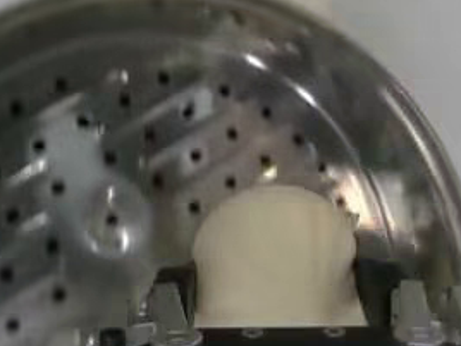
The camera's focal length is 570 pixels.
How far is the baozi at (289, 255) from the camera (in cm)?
23.2
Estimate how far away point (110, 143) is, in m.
0.302
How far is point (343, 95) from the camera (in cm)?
30.2
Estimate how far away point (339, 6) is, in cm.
52.6
